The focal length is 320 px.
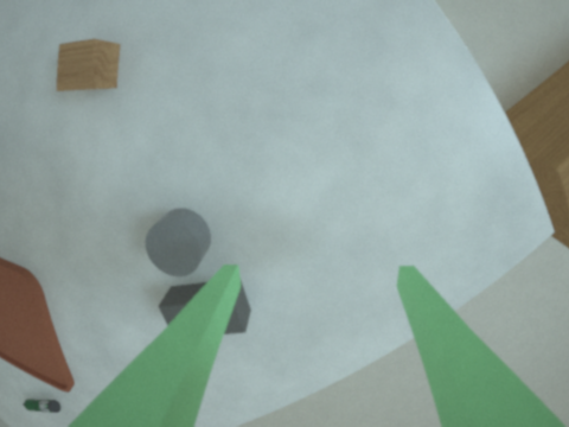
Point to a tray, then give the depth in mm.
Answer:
[6,311], 261 mm

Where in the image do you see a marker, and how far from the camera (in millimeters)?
(43, 406), 306 millimeters

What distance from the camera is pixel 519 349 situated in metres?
1.36

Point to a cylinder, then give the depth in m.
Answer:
(178, 242), 0.187 m

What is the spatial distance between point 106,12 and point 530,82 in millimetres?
1341

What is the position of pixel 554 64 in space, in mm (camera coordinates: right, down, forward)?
(1054, -606, 861)

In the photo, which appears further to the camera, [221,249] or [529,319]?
[529,319]

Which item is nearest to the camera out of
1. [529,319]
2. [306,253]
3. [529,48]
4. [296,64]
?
[296,64]

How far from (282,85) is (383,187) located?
0.282ft

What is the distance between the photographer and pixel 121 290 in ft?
0.76

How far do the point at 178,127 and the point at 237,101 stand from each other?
4.0 cm

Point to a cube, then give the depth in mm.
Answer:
(88, 65), 147 mm

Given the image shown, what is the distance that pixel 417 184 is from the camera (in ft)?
0.61

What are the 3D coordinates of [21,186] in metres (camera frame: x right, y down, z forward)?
(-0.222, -0.022, 0.209)

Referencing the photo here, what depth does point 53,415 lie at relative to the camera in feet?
1.12

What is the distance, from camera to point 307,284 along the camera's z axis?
0.712ft

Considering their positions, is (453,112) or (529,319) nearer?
(453,112)

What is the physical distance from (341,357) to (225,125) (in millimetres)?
195

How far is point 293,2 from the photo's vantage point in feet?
0.51

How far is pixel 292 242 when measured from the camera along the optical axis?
0.679 ft

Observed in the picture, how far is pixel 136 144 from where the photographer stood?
0.19 m
